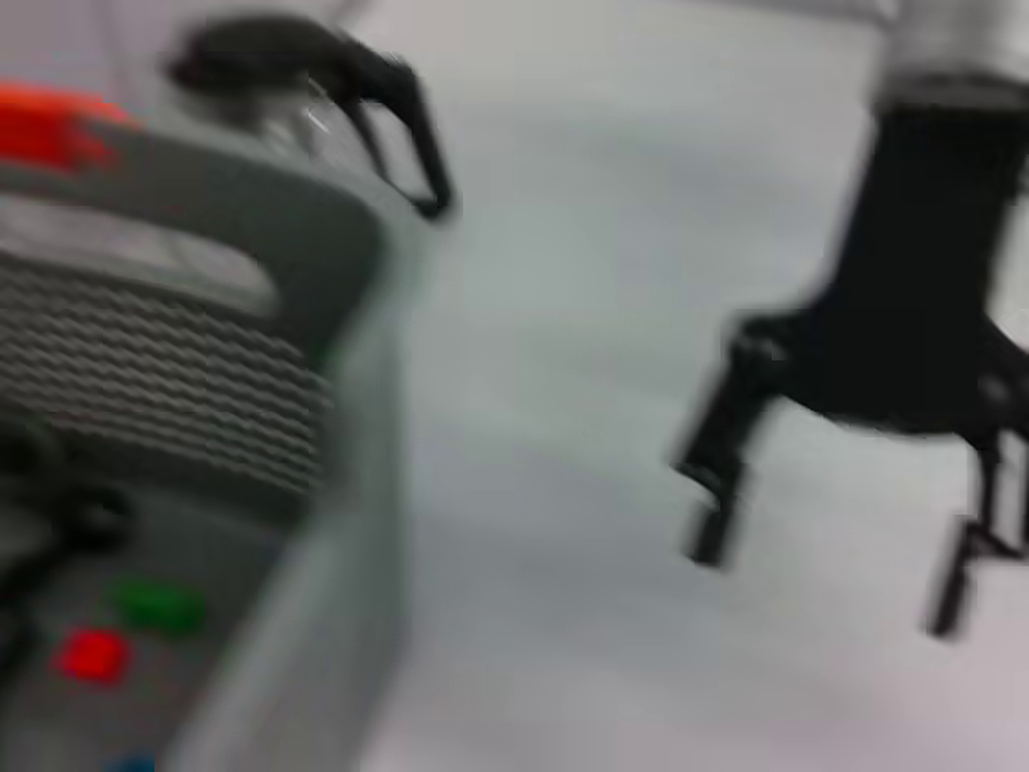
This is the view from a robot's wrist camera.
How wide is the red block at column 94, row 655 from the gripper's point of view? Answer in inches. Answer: 1.0
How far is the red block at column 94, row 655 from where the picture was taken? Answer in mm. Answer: 383
